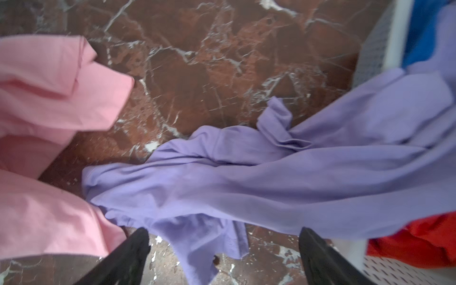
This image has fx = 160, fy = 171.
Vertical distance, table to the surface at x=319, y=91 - 0.0 inches
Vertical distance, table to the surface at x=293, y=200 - 3.8 inches
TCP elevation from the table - 5.5 inches
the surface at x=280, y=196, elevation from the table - 3.7 inches
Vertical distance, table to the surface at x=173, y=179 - 1.6 inches
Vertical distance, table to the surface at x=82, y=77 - 0.0 inches
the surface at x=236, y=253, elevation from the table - 0.8 inches
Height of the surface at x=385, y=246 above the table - 1.1 inches
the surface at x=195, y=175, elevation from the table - 2.1 inches
